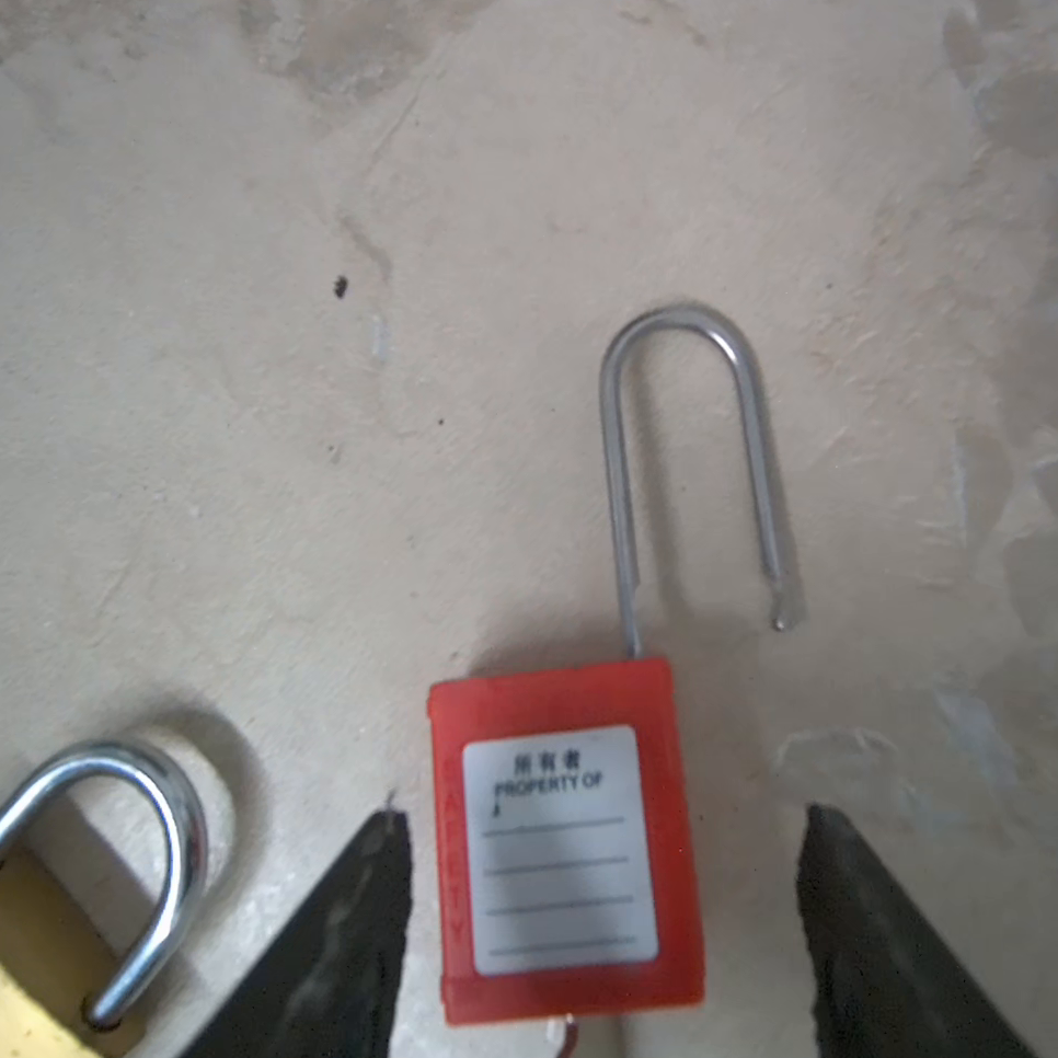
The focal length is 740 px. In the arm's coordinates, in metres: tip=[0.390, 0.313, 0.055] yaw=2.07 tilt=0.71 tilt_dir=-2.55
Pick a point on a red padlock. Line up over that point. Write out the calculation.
Red padlock: pixel (566, 842)
Going straight down, the gripper lands at: (607, 833)
Offset right in the image ≈ -0.005 m
Offset up in the image ≈ -0.002 m
Image right, in the arm's axes = (cos(yaw), sin(yaw)) = (cos(2.07), sin(2.07)) = (-0.479, 0.878)
Image up, in the arm's axes = (-sin(yaw), cos(yaw)) = (-0.878, -0.479)
Move = offset right · image right + offset up · image up = -0.005 · (-0.479, 0.878) + (-0.002) · (-0.878, -0.479) = (0.004, -0.003) m
Goal = tip + move = (0.390, 0.313) + (0.004, -0.003) = (0.394, 0.310) m
Length of the move = √(0.004² + (-0.003)²) = 0.005 m
Lined up before moving (within 0.02 m)? 0.005 < 0.02, so yes
